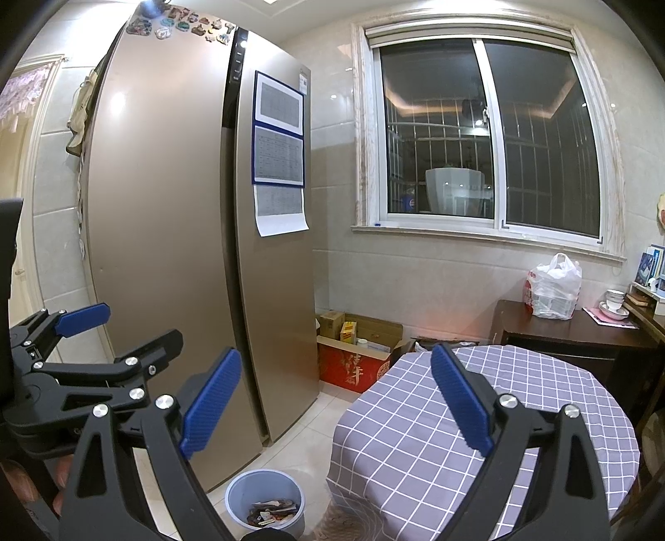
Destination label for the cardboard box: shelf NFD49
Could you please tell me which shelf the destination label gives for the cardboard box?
Shelf NFD49
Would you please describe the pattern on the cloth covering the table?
The cloth has a grid of thin white lines on a greyish-purple background.
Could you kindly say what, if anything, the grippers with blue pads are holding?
The grippers don't appear to be holding anything.
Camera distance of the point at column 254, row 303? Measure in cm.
85.7 cm.
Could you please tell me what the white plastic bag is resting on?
The white plastic bag is resting on a dark brown wooden surface below the window.
